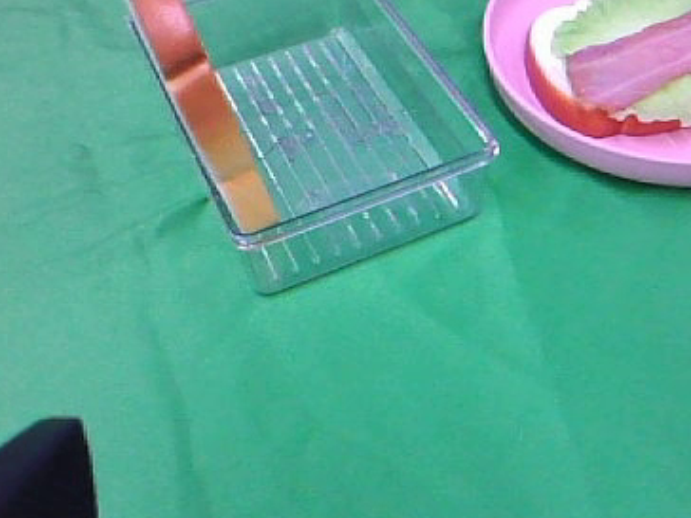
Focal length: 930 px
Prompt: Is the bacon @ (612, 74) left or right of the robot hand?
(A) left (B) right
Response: B

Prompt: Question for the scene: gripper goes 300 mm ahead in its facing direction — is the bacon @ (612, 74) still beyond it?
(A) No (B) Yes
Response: B

